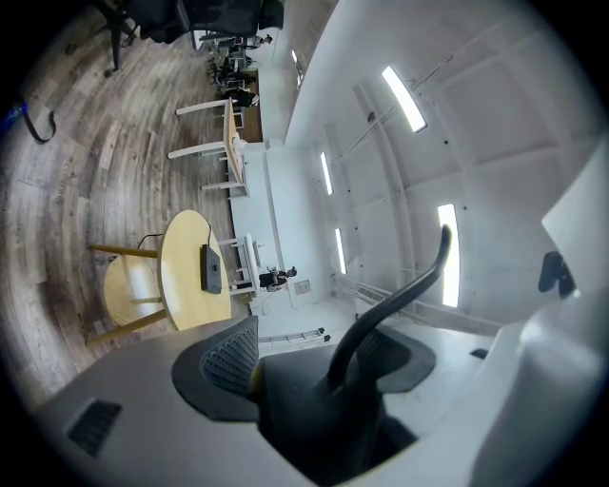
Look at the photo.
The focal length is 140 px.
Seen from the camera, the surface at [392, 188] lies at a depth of 8.8 ft.
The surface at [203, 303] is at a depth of 1.6 ft.
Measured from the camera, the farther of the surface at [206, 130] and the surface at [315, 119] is the surface at [315, 119].
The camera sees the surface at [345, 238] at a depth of 14.3 ft.
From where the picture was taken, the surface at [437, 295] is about 6.9 ft away.
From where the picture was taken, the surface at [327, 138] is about 13.5 ft away.
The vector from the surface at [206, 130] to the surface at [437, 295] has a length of 20.2 ft.
